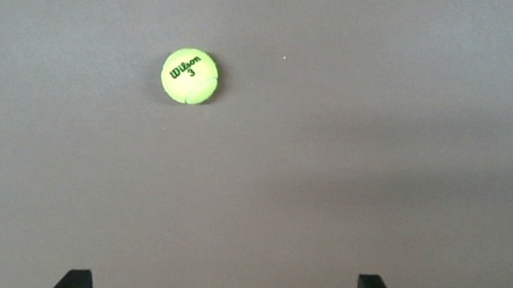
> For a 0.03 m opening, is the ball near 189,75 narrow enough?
no
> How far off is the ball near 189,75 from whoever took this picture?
approx. 0.530 m
